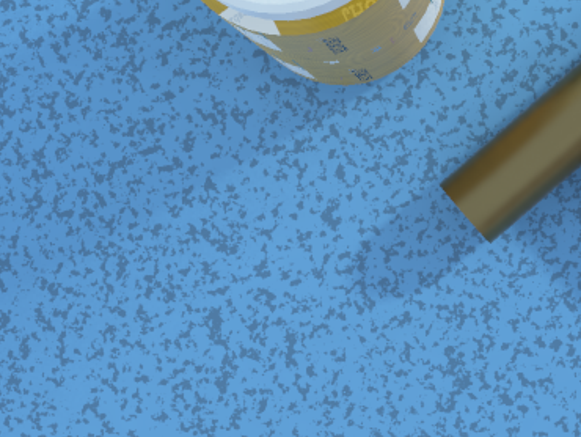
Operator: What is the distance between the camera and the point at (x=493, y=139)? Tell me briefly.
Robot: It's roughly 46.1 cm from the lens.
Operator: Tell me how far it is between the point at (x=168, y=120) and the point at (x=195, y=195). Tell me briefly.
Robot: Around 2.9 cm, point to point.
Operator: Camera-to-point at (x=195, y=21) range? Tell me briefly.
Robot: The camera is 49.9 cm from the point at (x=195, y=21).
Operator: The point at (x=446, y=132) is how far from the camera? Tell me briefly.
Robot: Its depth is about 48.2 cm.
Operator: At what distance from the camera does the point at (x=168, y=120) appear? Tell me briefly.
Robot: About 49.9 cm from the camera.
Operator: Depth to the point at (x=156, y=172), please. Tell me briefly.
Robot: I'd estimate 50.0 cm.
